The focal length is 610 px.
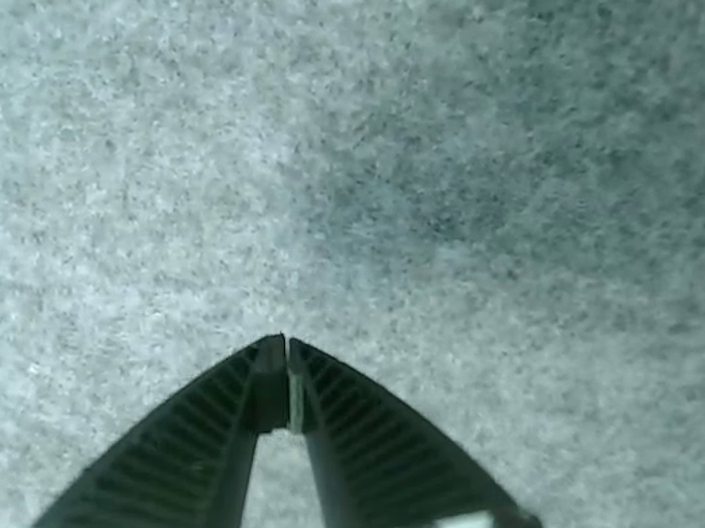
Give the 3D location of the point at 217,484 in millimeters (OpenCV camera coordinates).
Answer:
(-19, 31, 84)

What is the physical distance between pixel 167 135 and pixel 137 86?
13mm

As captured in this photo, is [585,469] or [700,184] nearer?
[700,184]

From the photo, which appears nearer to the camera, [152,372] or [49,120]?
[49,120]

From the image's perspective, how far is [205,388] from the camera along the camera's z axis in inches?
4.24

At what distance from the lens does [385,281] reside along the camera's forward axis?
153 mm

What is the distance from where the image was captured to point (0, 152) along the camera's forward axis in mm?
142

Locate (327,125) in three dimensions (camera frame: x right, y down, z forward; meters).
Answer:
(-0.006, -0.032, 0.140)

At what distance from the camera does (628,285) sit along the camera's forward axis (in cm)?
15.4

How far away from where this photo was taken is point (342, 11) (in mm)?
132

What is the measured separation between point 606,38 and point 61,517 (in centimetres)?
13.6

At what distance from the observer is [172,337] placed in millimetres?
159

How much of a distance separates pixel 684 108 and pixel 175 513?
13.3cm

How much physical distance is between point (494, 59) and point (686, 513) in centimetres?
13.7

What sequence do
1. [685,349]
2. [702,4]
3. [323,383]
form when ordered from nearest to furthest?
[323,383] → [702,4] → [685,349]

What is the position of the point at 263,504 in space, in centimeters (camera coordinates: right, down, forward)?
(-2.6, 7.0, 17.8)

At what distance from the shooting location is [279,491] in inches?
6.95

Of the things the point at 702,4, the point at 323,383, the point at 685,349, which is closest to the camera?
the point at 323,383

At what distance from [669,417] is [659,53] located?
9.4 centimetres

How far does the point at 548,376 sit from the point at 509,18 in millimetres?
90

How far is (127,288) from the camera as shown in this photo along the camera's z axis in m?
0.154

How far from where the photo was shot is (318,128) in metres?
0.141

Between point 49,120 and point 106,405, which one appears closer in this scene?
point 49,120
